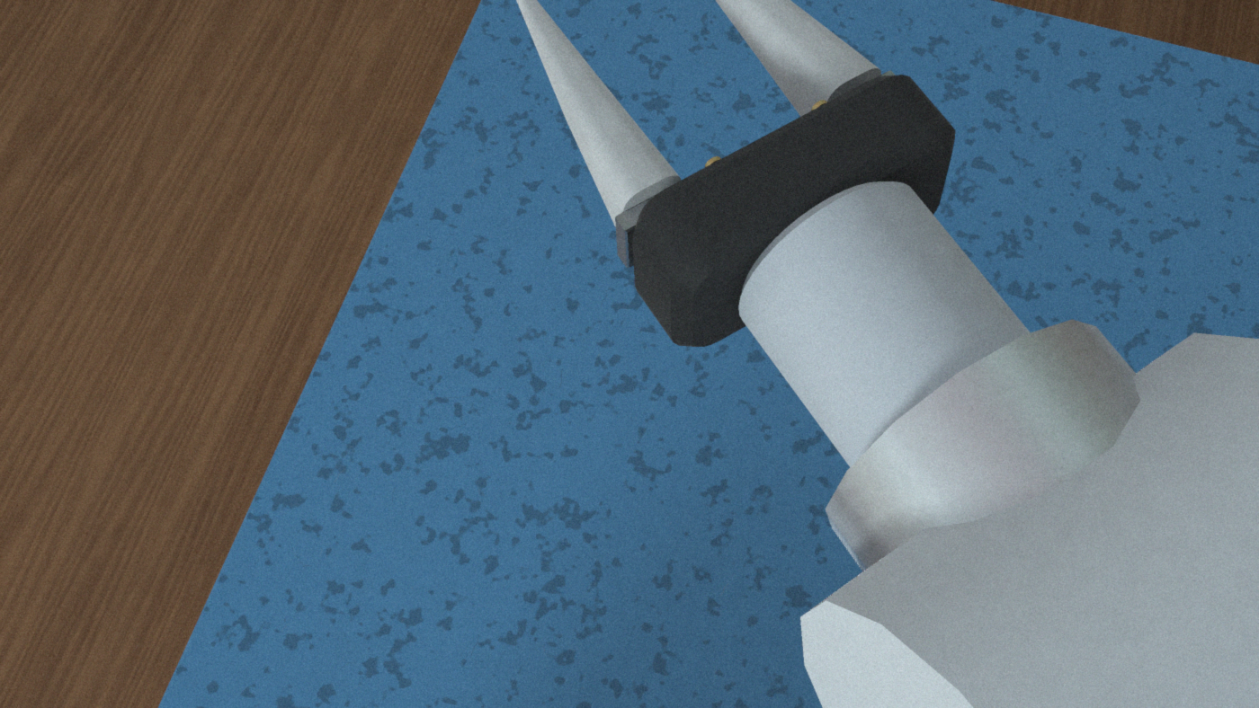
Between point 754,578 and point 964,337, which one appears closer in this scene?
point 964,337

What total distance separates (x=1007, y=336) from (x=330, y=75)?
143.7 centimetres

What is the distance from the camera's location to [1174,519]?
365 millimetres

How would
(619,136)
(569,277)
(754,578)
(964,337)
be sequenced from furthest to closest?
1. (569,277)
2. (754,578)
3. (619,136)
4. (964,337)

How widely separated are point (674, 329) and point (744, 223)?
3.9cm

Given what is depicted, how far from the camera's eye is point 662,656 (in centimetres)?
72.9

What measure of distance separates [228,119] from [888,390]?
4.691 ft

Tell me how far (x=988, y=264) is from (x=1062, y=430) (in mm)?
447

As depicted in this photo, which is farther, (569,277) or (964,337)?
(569,277)

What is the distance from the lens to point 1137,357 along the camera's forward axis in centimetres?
80.0

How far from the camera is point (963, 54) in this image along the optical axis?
886 millimetres

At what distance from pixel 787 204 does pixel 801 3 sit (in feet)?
1.608

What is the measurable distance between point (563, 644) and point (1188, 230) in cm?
37.0

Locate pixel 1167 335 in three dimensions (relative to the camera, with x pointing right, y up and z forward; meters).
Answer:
(0.255, 0.009, 0.806)

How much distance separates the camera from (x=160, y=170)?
1.709 meters

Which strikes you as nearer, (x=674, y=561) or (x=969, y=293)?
(x=969, y=293)

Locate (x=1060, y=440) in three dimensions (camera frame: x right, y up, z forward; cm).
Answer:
(9.8, -2.0, 38.7)

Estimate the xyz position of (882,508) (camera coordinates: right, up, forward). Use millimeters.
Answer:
(60, -37, 403)

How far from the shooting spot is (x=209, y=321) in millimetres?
1626

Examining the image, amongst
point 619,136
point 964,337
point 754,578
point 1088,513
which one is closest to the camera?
point 1088,513

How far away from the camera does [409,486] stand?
2.513 feet

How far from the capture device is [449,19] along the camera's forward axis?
71.04 inches

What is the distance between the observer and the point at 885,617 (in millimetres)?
366
